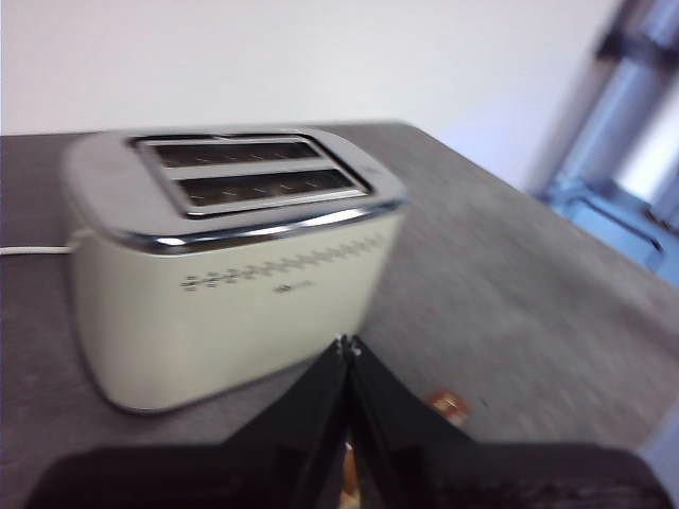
How far forward is the toaster, measured from the fingertips along where the gripper points?
Answer:
About 0.169 m
Looking at the gripper, is the toaster off to its left or its right?
Answer:
Left
